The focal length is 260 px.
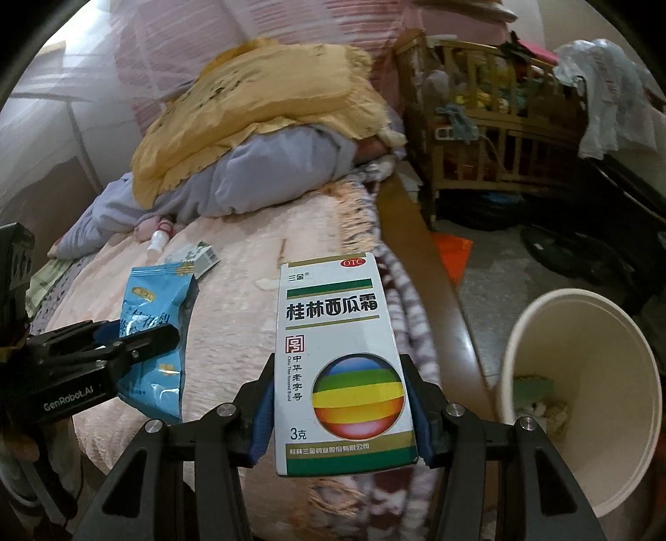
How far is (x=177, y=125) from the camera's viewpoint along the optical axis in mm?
421

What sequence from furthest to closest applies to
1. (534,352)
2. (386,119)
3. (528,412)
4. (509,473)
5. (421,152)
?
(421,152), (386,119), (528,412), (534,352), (509,473)

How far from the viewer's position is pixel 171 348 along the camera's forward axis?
14.1cm

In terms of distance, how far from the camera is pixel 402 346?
0.201m

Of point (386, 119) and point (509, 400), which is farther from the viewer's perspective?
point (386, 119)

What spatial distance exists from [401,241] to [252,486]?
32.2 cm

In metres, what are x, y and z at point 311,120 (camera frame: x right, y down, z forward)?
(-0.042, -0.304, 0.373)

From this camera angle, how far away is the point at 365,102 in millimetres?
360

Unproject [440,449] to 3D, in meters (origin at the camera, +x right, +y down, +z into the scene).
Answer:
(0.031, 0.045, 0.060)

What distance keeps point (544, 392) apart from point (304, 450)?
0.458m

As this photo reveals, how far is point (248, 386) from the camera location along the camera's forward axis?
8.9 cm

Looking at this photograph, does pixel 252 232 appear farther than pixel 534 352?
Yes

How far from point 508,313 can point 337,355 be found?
843 mm

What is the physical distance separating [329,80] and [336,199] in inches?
9.67

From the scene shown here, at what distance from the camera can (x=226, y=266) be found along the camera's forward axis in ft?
1.284

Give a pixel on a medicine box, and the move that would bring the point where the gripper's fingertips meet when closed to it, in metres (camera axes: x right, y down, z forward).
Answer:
(341, 366), offset (0.001, -0.010, -0.037)

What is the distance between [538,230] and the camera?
0.876m

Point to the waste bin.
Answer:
(583, 333)

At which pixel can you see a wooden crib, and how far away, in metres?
[491, 124], 0.664 metres

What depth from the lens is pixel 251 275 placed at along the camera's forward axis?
34.9 centimetres
